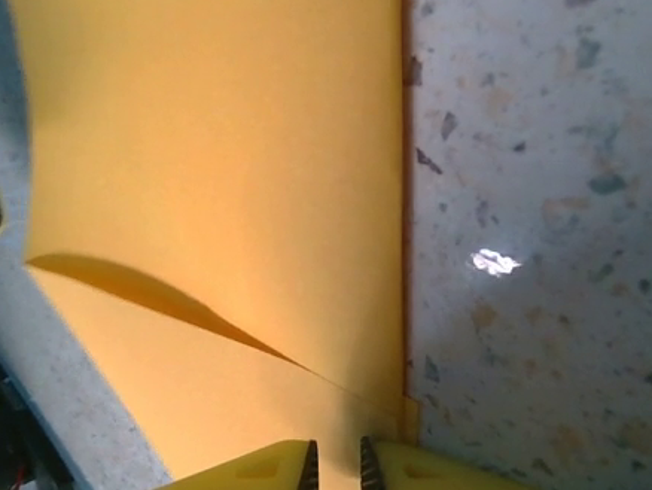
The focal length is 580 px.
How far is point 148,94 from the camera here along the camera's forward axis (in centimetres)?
10.8

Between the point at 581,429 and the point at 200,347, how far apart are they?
8.5 cm

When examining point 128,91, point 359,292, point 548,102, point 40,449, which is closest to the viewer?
point 548,102

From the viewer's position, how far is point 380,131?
0.228ft

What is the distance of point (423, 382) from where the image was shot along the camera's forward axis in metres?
0.08

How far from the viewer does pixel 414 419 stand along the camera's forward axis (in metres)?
0.09

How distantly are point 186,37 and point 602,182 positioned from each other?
6.7 centimetres

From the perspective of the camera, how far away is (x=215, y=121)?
0.305ft

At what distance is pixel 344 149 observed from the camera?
2.90 inches

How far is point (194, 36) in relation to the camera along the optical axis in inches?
3.55

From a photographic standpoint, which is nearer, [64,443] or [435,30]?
[435,30]

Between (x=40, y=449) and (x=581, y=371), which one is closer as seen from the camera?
(x=581, y=371)

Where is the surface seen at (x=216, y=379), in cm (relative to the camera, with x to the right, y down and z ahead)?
(-2.4, 2.9, 12.6)

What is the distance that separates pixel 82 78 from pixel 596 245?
11.4cm

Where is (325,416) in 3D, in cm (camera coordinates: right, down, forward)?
(0.0, 2.9, 9.7)

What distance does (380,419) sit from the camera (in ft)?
0.28

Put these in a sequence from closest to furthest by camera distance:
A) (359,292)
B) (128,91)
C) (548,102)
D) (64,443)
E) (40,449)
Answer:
(548,102)
(359,292)
(128,91)
(64,443)
(40,449)

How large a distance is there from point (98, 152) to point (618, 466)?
11.7cm

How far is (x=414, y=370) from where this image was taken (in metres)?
0.08

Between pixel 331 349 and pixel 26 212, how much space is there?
0.18 m

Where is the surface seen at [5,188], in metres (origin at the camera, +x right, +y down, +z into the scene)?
(-0.135, -0.024, 0.246)

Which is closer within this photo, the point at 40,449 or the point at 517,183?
the point at 517,183
